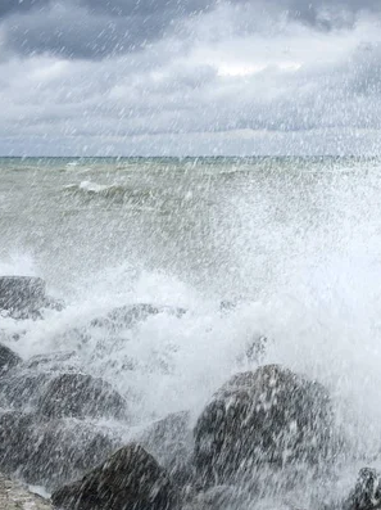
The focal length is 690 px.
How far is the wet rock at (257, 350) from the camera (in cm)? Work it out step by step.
Opposite edges: (263, 335), (250, 362)
Physical size: about 26.0 cm
Size in the image = sqrt((263 - 250)^2 + (362 - 335)^2) = 30 px
Depth = focal length * physical size / size in the image = 690 * 26.0 / 30 = 598.0 cm
